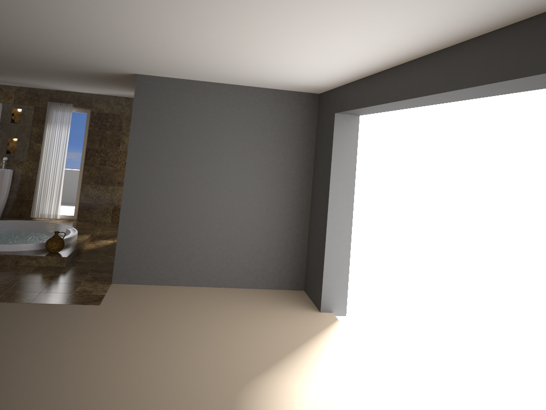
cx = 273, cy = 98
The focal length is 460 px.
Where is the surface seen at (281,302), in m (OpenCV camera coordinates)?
(0.10, 2.33, 5.27)

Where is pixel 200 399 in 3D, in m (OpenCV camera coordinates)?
(-0.49, 2.05, 3.16)

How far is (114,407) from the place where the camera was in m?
2.98

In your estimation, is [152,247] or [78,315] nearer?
[78,315]

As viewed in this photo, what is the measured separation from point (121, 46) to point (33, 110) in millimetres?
6041

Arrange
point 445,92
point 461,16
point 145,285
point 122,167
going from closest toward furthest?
point 461,16
point 445,92
point 145,285
point 122,167

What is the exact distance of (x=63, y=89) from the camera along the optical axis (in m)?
8.79

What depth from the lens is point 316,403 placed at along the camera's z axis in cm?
323

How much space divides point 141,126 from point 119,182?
4029mm

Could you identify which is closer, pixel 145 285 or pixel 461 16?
pixel 461 16

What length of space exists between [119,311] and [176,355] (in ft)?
3.65

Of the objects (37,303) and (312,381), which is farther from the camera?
(37,303)

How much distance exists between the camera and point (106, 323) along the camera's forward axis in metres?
4.28

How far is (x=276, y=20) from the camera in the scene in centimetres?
274

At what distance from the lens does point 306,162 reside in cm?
595

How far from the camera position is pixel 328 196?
5226mm

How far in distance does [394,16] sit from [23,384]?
3423 millimetres

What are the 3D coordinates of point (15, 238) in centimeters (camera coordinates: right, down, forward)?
(-382, 206, 682)

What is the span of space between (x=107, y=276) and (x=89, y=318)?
54.4 inches

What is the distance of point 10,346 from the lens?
12.0ft

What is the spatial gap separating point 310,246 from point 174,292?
1699mm

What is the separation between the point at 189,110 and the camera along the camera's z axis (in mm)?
5744

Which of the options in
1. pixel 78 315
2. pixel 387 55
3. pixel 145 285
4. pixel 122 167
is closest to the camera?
pixel 387 55
